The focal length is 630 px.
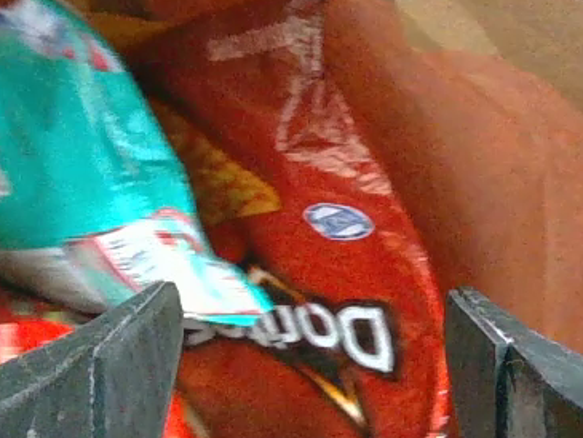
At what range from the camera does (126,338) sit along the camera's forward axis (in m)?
0.112

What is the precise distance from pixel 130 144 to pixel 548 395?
0.153 meters

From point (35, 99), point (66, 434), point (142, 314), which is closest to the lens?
point (66, 434)

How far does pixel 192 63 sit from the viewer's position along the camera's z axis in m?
0.242

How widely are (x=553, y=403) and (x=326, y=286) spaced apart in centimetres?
17.4

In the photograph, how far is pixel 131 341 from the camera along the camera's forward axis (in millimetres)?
115

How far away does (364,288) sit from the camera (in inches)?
9.37

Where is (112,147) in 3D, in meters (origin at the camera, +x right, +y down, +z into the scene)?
(-0.055, -0.022, 0.198)

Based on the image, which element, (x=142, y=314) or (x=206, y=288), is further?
(x=206, y=288)

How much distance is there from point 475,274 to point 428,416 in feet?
0.191

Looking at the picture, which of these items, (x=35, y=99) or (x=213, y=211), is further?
(x=213, y=211)

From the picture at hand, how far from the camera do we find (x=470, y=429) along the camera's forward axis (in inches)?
4.67

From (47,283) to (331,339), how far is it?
113 millimetres

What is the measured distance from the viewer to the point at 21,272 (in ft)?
0.811

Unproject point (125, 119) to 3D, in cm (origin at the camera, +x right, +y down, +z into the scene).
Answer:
(-5.1, -3.1, 19.7)

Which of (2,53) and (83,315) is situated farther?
(83,315)

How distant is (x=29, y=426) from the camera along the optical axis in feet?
0.256

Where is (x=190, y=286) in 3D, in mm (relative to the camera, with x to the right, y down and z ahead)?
(-34, 23, 219)

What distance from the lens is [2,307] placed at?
22.6cm

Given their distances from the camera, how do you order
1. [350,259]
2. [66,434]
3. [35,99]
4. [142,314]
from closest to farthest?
[66,434] < [142,314] < [35,99] < [350,259]

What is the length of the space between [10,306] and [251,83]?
117mm

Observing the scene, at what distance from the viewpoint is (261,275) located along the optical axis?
26.2 cm

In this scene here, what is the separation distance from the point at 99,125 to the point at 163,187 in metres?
0.027
